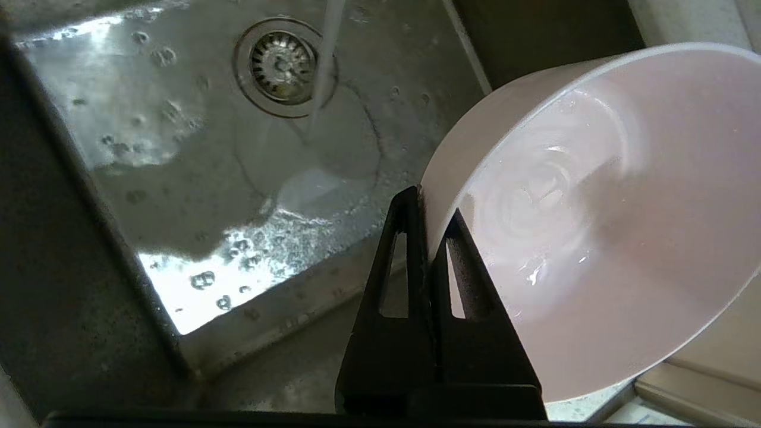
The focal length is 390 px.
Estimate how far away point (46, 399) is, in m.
0.21
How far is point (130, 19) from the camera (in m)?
0.40
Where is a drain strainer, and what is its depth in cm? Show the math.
Location: (278, 45)
Endpoints: (234, 60), (315, 71)
Apparent size = sqrt((315 - 234)^2 + (71 - 60)^2) = 82 px
Physical size ≈ 9.2 cm
Distance from the camera = focal length * physical size / apparent size = 390 * 9.2 / 82 = 43.8 cm
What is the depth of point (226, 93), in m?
0.43
